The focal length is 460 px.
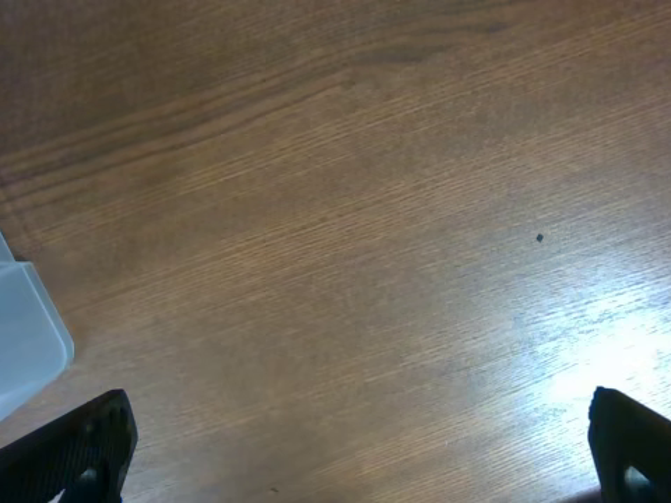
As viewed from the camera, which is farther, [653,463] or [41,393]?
[41,393]

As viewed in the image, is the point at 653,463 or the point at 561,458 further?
the point at 561,458

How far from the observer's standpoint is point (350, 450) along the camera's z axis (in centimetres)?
29.9

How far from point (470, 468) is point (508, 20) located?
288mm

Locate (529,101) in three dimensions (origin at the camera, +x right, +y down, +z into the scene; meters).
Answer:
(0.120, -0.093, 0.276)

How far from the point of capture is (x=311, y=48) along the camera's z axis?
0.277 meters

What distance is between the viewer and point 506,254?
0.935 feet

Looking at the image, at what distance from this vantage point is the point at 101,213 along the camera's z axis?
0.289 meters

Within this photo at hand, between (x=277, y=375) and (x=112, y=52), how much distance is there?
0.740ft

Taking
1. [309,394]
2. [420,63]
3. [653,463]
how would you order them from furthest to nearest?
[309,394] > [420,63] > [653,463]

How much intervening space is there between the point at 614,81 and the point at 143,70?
0.291 metres

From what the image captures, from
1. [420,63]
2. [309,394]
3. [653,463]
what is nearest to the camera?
[653,463]

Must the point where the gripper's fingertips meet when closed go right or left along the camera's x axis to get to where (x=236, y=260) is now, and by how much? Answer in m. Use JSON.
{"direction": "left", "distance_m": 0.065}

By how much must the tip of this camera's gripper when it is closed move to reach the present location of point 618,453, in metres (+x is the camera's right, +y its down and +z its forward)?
(0.050, 0.003, -0.012)

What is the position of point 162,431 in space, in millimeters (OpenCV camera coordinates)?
(-113, 118, 301)

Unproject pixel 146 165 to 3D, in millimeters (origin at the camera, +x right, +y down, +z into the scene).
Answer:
(-118, -54, 285)

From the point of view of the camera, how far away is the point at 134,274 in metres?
0.292

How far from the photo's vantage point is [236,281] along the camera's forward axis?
291mm

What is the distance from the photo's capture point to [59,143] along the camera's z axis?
285mm

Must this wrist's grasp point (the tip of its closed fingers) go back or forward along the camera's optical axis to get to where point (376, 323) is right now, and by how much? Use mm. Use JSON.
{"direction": "forward", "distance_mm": 196}

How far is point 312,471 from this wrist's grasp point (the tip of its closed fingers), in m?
0.235

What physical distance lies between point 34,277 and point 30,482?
0.878 feet

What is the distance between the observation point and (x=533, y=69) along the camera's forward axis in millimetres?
274

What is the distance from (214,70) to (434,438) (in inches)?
10.74

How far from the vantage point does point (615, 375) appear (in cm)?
29.0

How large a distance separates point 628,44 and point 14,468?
346 millimetres

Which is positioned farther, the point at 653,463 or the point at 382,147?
the point at 382,147
